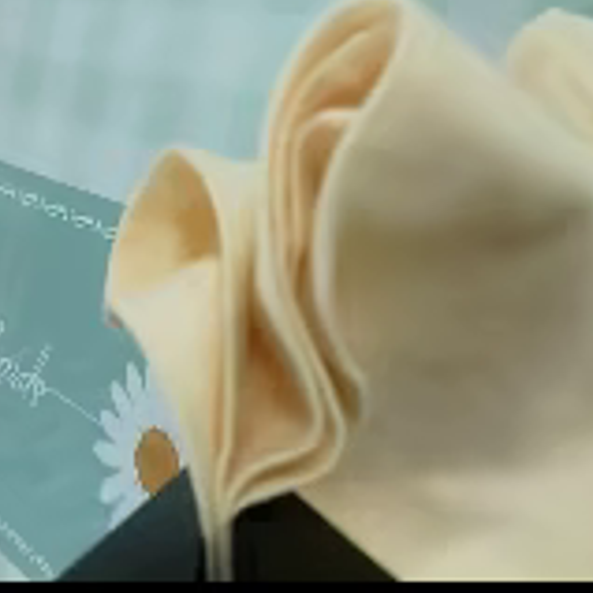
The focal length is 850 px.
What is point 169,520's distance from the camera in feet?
0.493

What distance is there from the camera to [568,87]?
323mm

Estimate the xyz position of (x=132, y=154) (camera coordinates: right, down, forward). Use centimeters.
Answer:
(-10.1, -8.7, 52.0)

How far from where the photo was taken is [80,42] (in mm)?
561

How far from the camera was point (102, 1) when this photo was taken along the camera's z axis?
1.789 ft

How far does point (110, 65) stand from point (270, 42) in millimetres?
142

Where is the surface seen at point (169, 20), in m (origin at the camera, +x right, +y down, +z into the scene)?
(-0.074, -0.162, 0.499)

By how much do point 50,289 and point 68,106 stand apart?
12.6cm

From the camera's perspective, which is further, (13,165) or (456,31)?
(13,165)

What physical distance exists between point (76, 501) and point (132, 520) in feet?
1.413

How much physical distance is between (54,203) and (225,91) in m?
0.180

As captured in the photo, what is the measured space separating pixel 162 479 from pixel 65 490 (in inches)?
4.28

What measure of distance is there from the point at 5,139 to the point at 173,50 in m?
0.201

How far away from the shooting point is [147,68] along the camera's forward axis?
1.678 ft

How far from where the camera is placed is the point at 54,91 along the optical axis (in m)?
0.583

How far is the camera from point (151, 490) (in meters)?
0.503

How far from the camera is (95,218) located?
0.546 meters

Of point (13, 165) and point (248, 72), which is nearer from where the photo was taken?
point (248, 72)

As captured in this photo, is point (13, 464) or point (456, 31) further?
point (13, 464)

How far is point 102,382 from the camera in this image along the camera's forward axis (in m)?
0.538

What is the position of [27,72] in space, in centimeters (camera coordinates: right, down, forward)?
(-19.4, -16.2, 60.7)
